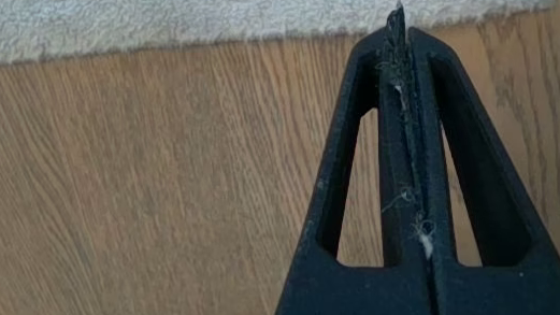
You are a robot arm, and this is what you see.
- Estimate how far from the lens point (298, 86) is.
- It's roughly 486 mm from the lens.
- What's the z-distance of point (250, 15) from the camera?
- Approximately 446 mm.
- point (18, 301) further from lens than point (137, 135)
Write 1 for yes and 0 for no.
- 1
